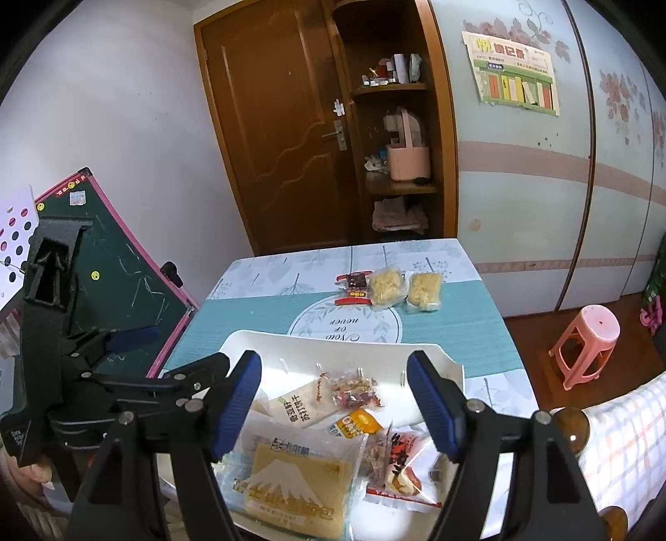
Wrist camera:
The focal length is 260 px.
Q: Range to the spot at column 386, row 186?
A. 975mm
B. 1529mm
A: A
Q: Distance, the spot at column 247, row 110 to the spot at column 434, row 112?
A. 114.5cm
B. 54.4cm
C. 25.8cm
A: A
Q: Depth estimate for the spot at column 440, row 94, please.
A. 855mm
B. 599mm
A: B
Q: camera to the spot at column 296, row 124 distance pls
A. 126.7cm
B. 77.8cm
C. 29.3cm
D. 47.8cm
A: A
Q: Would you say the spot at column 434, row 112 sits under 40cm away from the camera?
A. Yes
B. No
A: B
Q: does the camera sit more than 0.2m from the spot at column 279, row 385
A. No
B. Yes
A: B
